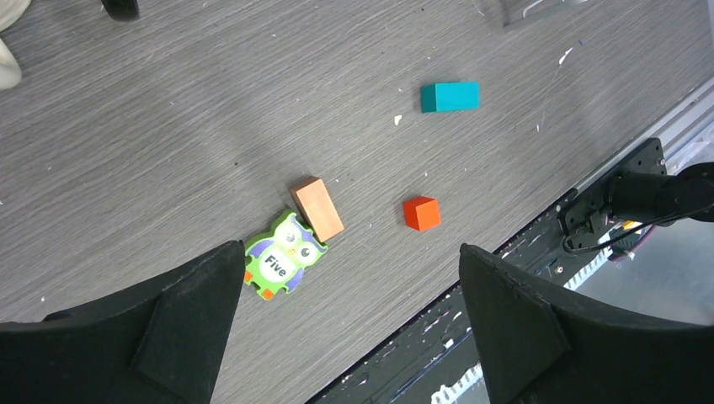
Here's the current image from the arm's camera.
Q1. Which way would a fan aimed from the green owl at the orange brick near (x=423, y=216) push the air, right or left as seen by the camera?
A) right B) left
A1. A)

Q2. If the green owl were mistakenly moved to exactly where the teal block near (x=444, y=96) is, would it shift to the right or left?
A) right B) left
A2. A)

